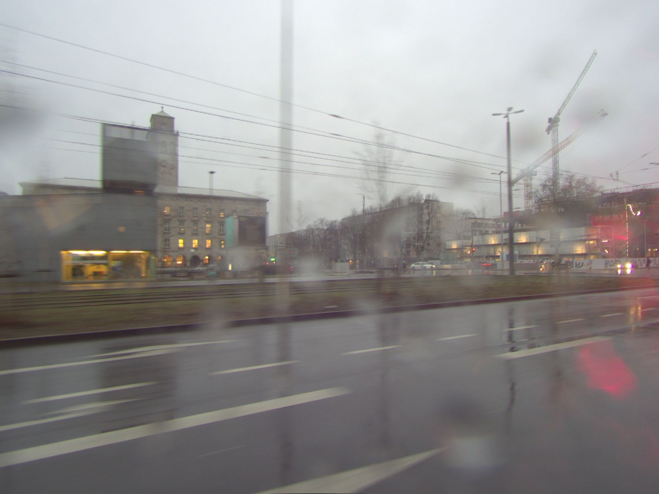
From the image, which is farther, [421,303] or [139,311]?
[421,303]

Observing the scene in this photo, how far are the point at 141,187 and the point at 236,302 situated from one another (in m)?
32.5

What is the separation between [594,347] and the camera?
708cm

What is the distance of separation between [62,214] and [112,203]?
12.9ft

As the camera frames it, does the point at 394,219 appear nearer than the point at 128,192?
Yes

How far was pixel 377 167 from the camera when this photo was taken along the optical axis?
1320cm

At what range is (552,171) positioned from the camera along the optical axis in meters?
19.3

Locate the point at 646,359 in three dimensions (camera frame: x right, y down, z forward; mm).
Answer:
(21349, 7276, 27848)

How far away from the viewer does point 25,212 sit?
3241 cm

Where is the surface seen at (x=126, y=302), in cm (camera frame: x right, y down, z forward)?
(-653, 171, 1286)

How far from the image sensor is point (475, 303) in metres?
12.8

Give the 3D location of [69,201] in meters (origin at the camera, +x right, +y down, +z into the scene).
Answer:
(-22.10, -3.73, 33.90)

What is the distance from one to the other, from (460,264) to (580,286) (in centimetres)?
5362

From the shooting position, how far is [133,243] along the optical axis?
36246 millimetres

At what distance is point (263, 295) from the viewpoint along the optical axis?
14.2m

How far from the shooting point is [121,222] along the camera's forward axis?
35.8 meters

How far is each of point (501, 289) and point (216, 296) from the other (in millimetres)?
11162

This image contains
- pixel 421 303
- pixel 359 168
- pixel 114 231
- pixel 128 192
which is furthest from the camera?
pixel 128 192

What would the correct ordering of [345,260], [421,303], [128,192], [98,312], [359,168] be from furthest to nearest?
[345,260] → [128,192] → [359,168] → [421,303] → [98,312]

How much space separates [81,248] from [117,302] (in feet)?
85.2

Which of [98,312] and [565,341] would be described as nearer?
[565,341]

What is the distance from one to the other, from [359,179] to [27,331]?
9.43m

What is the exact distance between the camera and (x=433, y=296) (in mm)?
13490
